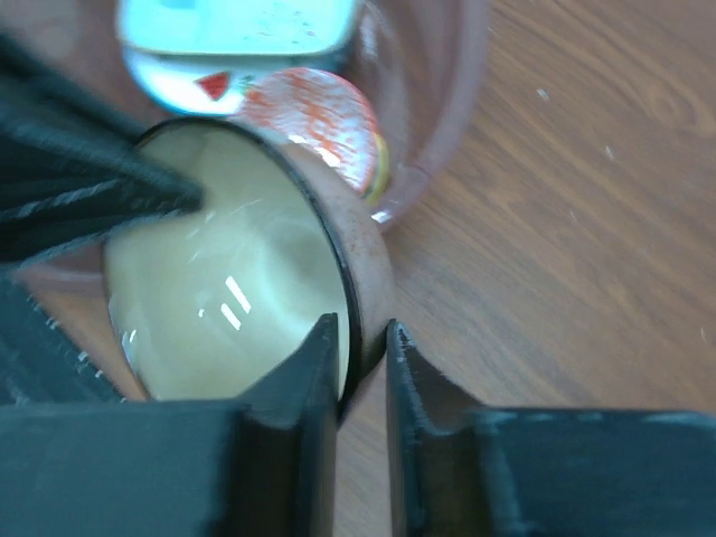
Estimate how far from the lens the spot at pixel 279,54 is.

Somewhere near 36.5 centimeters.

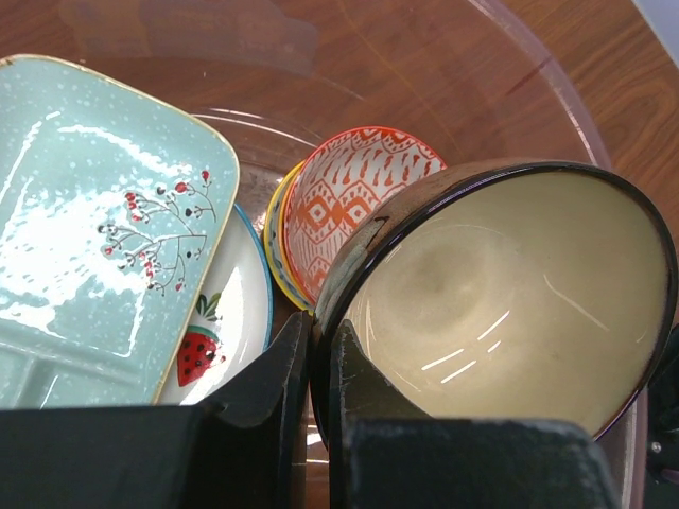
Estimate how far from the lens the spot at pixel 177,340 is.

Somewhere near 22.6 centimeters.

